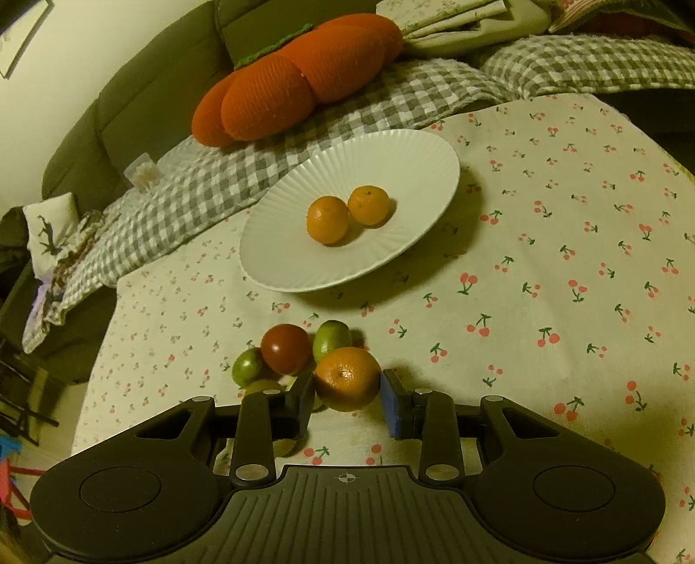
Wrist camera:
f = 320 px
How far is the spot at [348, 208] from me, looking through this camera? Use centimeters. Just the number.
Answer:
27.2
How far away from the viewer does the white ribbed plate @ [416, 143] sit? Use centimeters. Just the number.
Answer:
27.6
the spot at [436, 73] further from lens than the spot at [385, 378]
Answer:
yes
